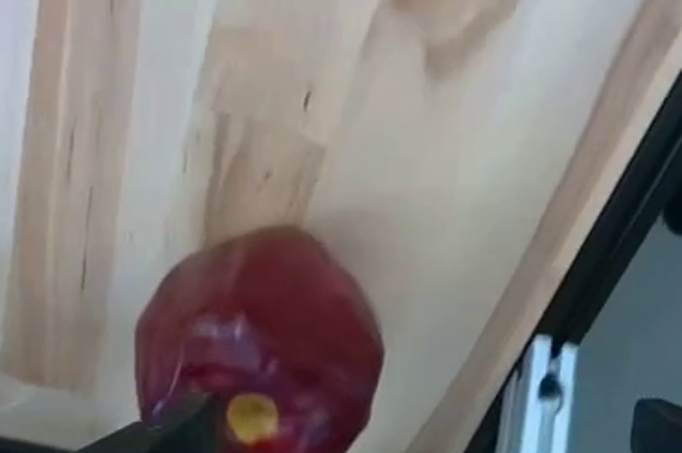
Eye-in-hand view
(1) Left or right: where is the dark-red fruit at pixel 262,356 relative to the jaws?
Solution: left
